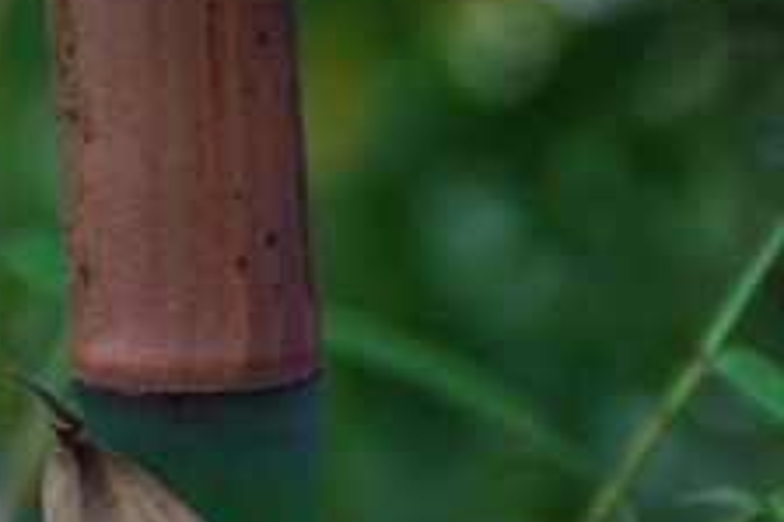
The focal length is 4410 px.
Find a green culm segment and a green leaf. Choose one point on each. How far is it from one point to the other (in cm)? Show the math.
Green culm segment: pixel (236, 474), depth ~ 52.1 cm
Green leaf: pixel (446, 380), depth ~ 64.5 cm
Gap across the image ~ 3.5 cm
Depth gap = 64.5 - 52.1 = 12.4 cm
Distance = sqrt(gap across the image**2 + depth gap**2) = sqrt(3.5**2 + 12.4**2) = 12.9 cm
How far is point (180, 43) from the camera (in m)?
0.498
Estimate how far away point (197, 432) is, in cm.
51.8
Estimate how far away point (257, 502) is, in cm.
52.3
